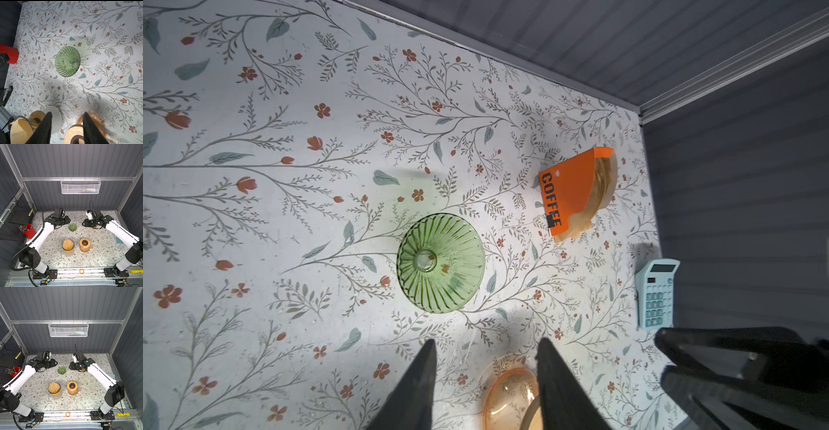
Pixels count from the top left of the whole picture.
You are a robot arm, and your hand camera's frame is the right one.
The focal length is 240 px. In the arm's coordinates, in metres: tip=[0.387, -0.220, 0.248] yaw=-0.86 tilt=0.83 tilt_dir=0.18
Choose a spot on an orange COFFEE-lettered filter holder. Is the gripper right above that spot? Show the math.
Orange COFFEE-lettered filter holder: at (570, 190)
Where the gripper would land: (390, 301)
Gap right in the picture ≈ 0.250 m
Gap up in the picture ≈ 0.149 m
Picture right, in the arm's axes = (cos(yaw), sin(yaw)) = (cos(-0.86), sin(-0.86)) = (0.652, -0.758)
Picture up, in the arm's axes = (-sin(yaw), cos(yaw)) = (0.758, 0.652)
Move = gap right * picture right + gap up * picture up = 0.250 * (0.652, -0.758) + 0.149 * (0.758, 0.652) = (0.276, -0.092) m
Goal = tip + move = (0.387, -0.220) + (0.276, -0.092) = (0.663, -0.312) m
Distance to move = sqrt(0.276^2 + (-0.092)^2) = 0.291 m
Lined up (within 0.02 m)? 0.291 >= 0.02, so no
